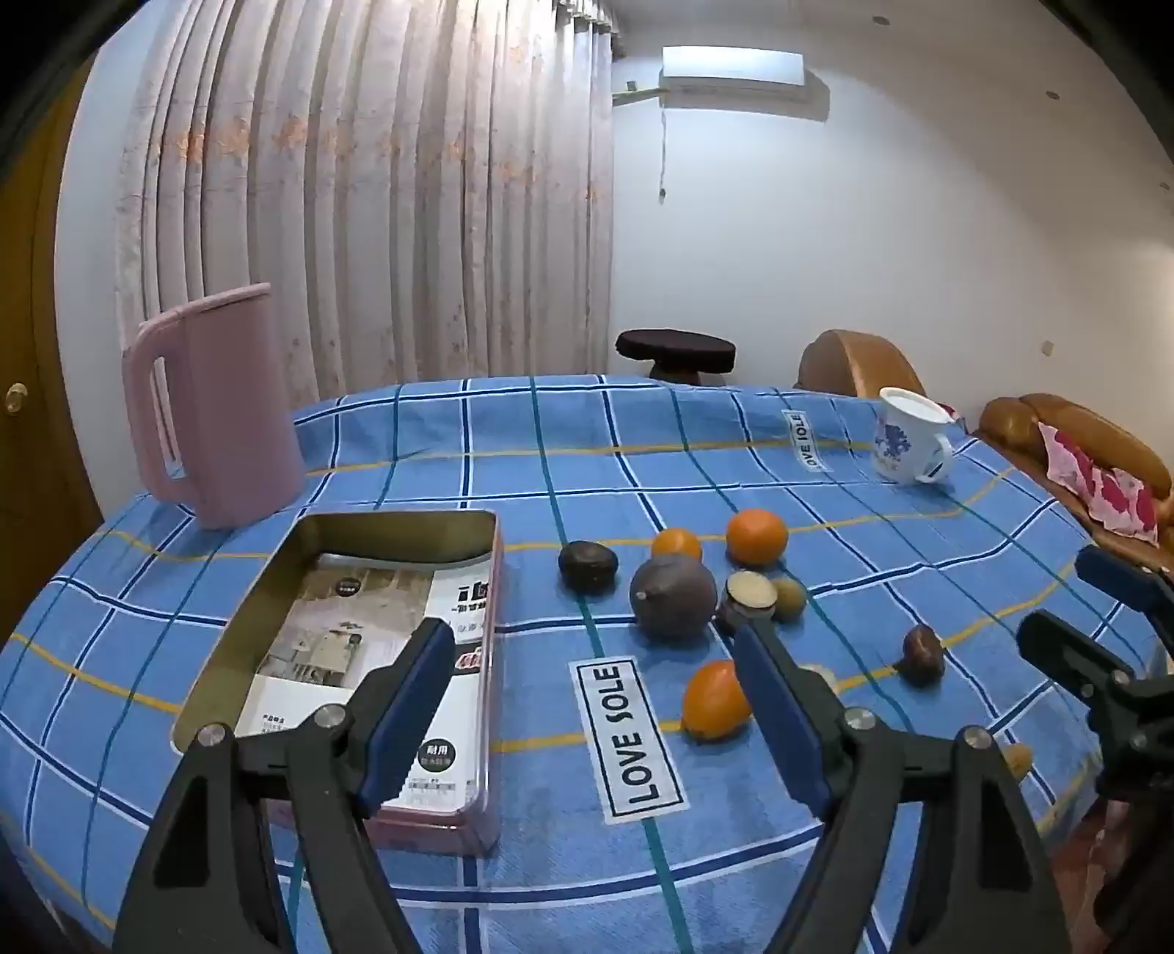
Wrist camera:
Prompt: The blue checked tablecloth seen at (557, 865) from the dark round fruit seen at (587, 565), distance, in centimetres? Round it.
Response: That's roughly 18 cm.

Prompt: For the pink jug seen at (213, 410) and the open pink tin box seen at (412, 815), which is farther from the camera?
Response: It would be the pink jug.

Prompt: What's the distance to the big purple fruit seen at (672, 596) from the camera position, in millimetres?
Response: Estimated at 235 mm.

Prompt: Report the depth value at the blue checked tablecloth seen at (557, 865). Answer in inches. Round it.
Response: Roughly 5 in from the viewpoint.

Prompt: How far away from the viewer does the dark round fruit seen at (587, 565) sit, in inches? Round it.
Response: About 11 in.

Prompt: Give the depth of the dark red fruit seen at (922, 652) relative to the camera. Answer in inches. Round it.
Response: Somewhere near 8 in.

